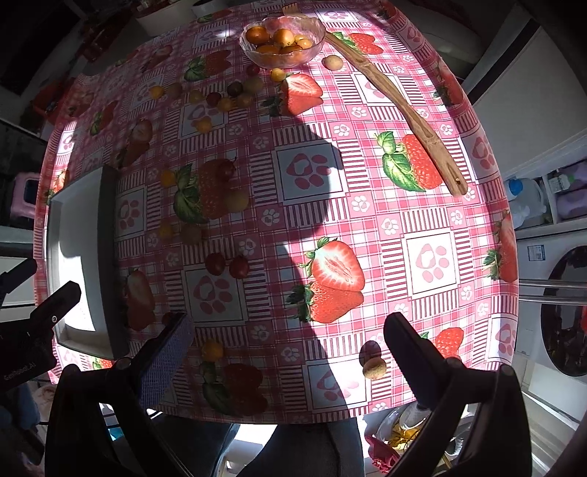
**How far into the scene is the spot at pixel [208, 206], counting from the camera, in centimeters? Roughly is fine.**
Approximately 24 cm.

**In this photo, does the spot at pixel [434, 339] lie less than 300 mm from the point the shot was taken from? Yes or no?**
yes

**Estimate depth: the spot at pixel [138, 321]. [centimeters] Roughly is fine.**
Maybe 25 cm.

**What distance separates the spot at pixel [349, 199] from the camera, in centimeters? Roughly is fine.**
It's roughly 23 cm from the lens.

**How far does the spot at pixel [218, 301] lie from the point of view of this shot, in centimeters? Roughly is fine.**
24 cm from the camera.

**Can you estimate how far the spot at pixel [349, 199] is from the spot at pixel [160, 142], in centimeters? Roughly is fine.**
Roughly 27 cm in a straight line.

